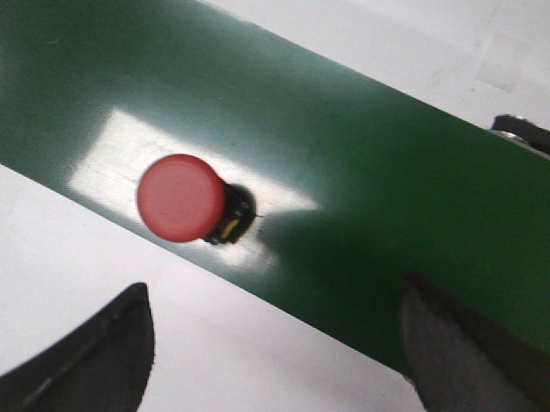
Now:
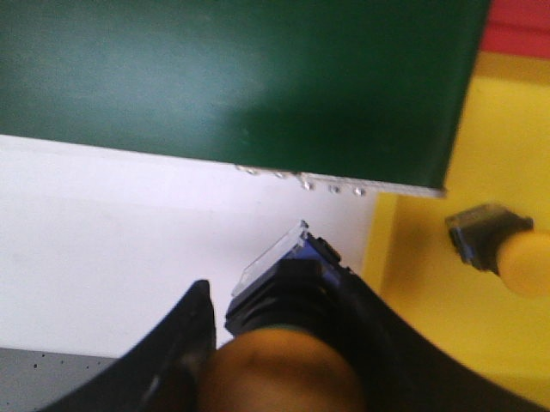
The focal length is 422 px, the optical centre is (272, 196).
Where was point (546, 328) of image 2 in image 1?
out of view
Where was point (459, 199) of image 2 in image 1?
out of view
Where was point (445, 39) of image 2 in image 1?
out of view
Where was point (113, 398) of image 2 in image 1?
on the gripper
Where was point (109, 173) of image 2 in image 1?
[259, 316]
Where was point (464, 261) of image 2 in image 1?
out of view
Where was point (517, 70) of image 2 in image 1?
out of view
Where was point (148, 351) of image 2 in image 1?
on the gripper
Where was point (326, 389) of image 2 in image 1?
moved
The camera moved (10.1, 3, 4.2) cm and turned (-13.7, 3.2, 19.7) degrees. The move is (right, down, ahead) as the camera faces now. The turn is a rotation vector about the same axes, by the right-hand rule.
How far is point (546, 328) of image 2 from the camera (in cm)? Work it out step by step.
Match in image 1: out of view, so can't triangulate
Depth by eye ≈ 30.9 cm
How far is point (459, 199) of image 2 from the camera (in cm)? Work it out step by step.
Match in image 1: out of view, so can't triangulate
Depth by eye ≈ 29.2 cm
